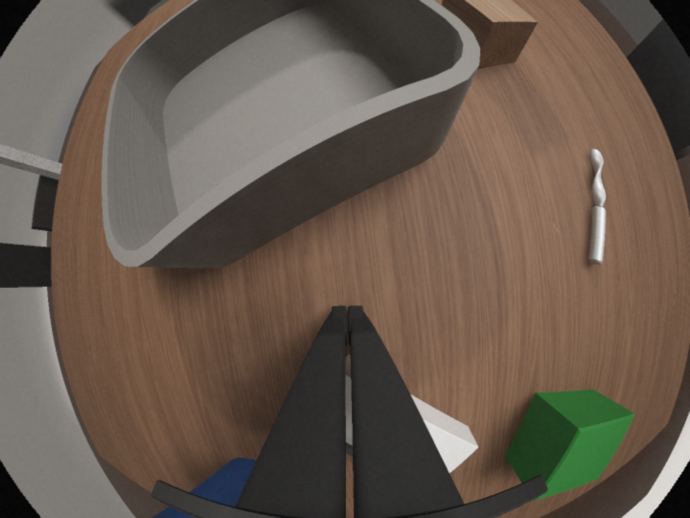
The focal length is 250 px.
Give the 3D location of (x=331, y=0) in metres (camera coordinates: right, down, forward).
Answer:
(-0.012, -0.225, 0.132)

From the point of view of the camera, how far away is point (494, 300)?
11.9cm

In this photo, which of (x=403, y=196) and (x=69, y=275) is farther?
(x=69, y=275)

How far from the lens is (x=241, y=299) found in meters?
0.140

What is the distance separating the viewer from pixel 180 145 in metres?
0.150

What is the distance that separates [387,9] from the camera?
91 millimetres

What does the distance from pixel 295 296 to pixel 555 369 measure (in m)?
0.175

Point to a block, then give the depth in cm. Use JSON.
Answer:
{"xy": [553, 427], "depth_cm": 8.0}

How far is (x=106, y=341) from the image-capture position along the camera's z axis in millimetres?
163

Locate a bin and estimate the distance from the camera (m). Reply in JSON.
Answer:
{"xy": [262, 101], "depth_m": 0.141}

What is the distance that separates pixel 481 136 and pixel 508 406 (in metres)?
0.169

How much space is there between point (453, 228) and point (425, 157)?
4.1cm

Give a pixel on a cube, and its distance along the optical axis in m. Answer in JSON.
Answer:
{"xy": [493, 32], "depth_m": 0.086}

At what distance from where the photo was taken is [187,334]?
0.145 m

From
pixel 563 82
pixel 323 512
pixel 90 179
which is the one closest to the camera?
pixel 323 512

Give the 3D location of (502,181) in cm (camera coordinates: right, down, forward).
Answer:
(9.2, -4.5, 12.0)

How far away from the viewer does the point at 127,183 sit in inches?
4.06

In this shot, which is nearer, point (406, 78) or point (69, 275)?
point (406, 78)

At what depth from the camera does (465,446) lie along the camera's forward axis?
0.095m

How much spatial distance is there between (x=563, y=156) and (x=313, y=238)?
0.179 meters
